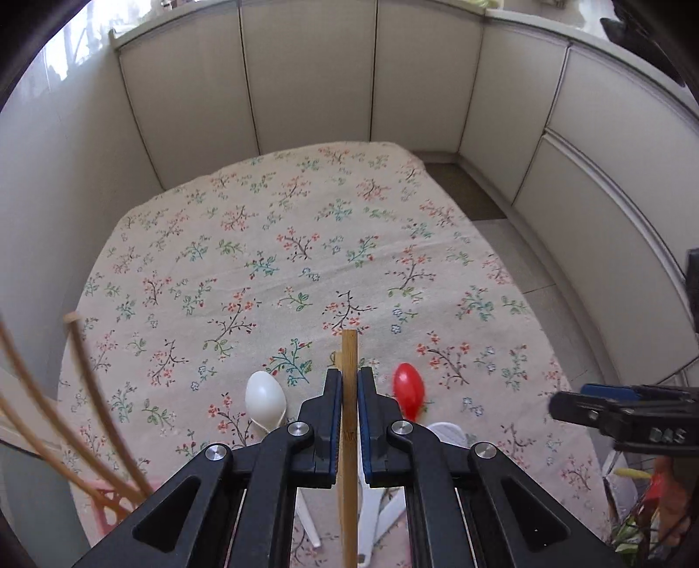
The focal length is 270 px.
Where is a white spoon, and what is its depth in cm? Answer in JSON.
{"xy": [265, 401], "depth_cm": 20.4}
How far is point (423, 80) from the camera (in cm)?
65.9
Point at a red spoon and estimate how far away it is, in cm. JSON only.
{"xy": [409, 387], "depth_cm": 21.4}
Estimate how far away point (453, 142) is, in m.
0.909
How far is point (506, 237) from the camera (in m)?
0.798
